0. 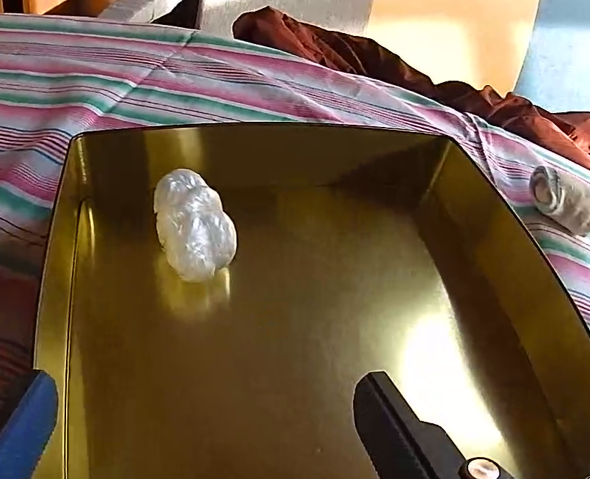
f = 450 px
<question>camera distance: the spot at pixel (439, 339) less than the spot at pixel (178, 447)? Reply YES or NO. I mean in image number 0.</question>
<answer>NO</answer>
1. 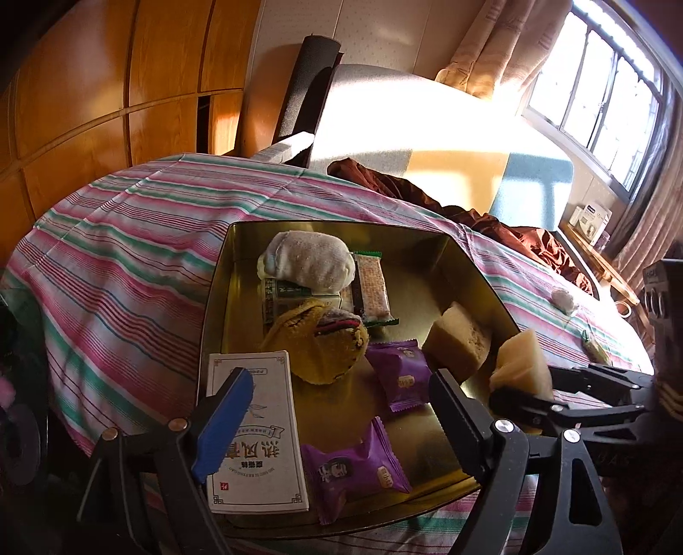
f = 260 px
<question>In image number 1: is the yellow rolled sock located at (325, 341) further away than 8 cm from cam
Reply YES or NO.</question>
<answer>YES</answer>
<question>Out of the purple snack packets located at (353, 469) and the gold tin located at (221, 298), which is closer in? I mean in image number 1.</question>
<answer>The purple snack packets, it seems.</answer>
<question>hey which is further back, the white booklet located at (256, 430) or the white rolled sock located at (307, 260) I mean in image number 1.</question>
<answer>That's the white rolled sock.</answer>
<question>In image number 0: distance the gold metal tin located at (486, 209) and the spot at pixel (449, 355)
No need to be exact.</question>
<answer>Around 11 cm, point to point.</answer>
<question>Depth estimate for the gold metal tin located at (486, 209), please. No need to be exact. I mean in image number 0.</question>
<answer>Looks like 30 cm.</answer>
